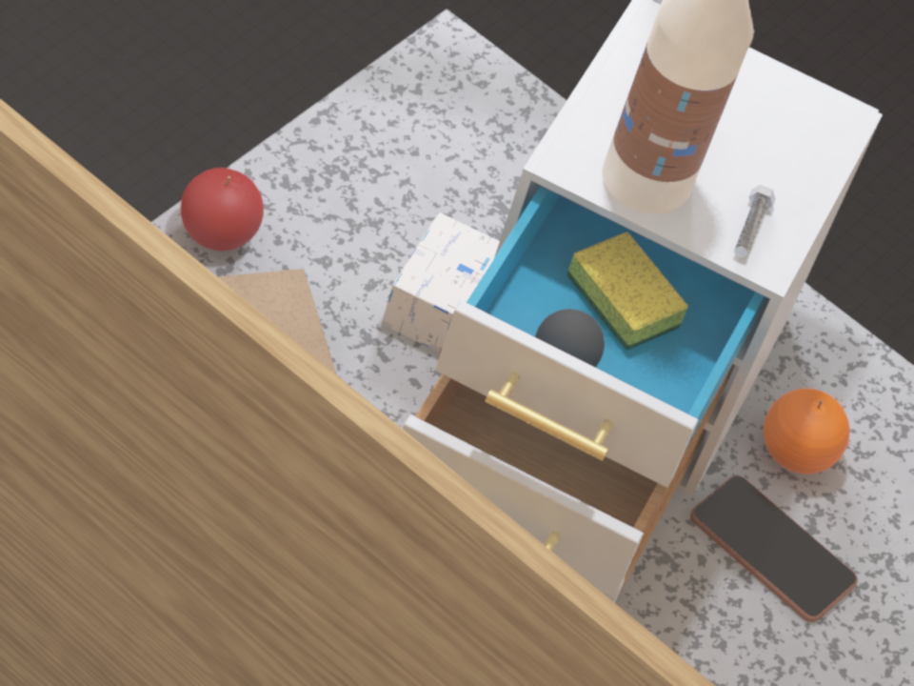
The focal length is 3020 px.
- Determine the distance from the bolt @ (750, 227) to the phone @ (774, 548).
(A) 0.33 metres
(B) 1.36 metres
(C) 0.67 metres
- (A)
- How far apart, point to point, are the box @ (438, 280) and the sponge @ (626, 291)?
(A) 0.50 metres
(B) 0.25 metres
(C) 0.12 metres
- (B)
- How long would a straight line from the surface at (754, 533) to the surface at (455, 292) be?
(A) 0.52 metres
(B) 0.14 metres
(C) 0.22 metres
(D) 0.34 metres
- (D)
